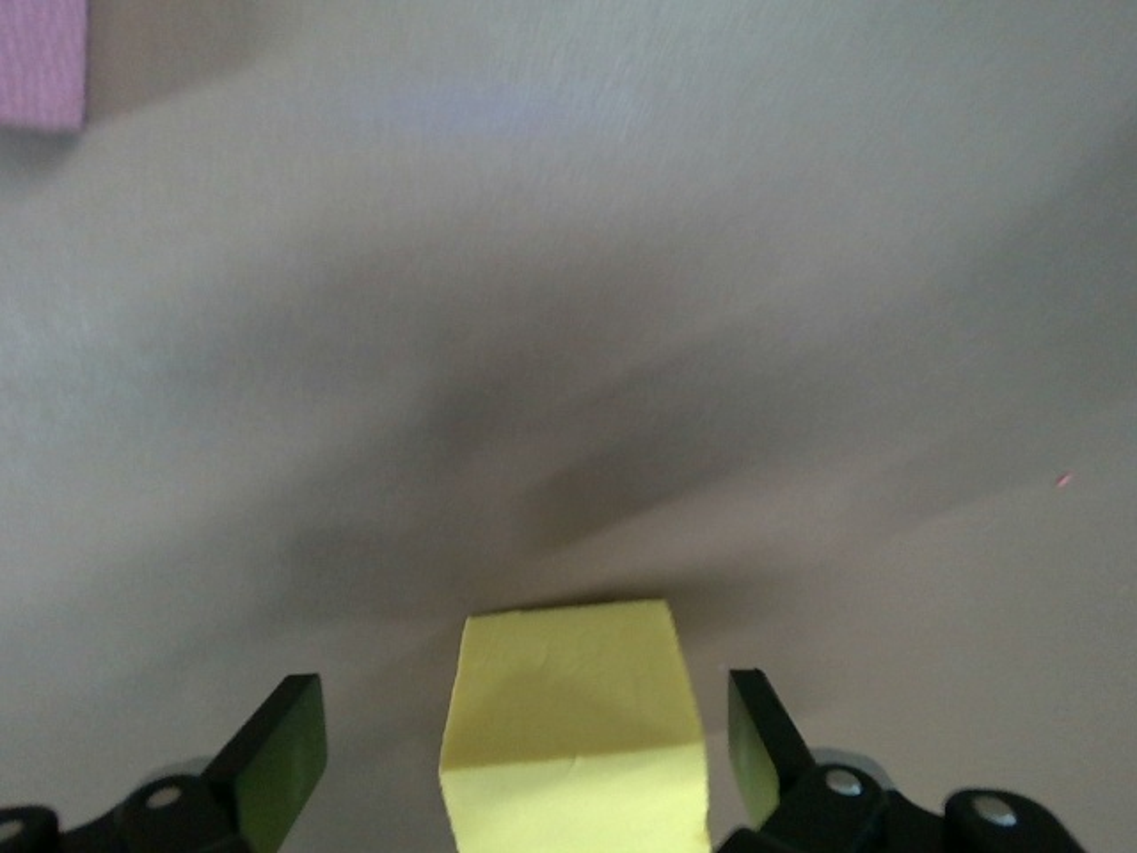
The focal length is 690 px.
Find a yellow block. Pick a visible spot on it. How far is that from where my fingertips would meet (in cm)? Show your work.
Where the fingertips would meet: at (527, 679), depth ≈ 16.4 cm
Yellow block: at (574, 754), depth ≈ 15.7 cm
Forward = object depth - fingertip depth = 15.7 - 16.4 = -0.7 cm
Right of the fingertips ≈ 1.1 cm
Down from the fingertips ≈ 1.5 cm
Total distance = √(forward² + right² + down²) = √((-0.7)² + 1.1² + 1.5²) = 2.0 cm
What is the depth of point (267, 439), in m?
0.19
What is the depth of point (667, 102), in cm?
15.9
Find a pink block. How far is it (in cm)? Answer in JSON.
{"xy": [41, 31], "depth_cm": 15.2}
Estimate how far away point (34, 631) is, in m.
0.21
